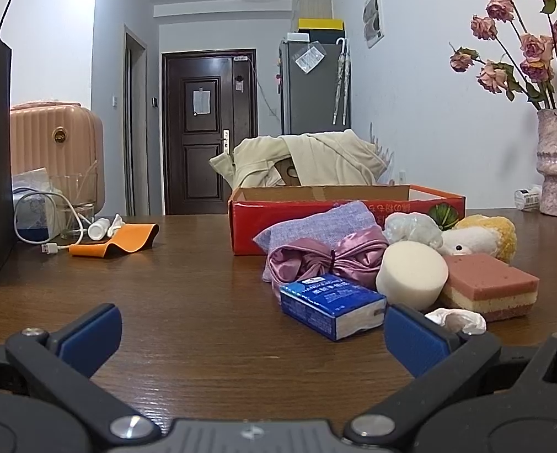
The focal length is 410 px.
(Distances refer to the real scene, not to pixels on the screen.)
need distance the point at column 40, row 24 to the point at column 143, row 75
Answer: 1.66 metres
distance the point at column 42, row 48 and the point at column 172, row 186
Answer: 2.65 metres
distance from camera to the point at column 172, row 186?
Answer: 5.03 metres
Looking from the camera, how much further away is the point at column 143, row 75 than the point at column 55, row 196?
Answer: 3.53 metres
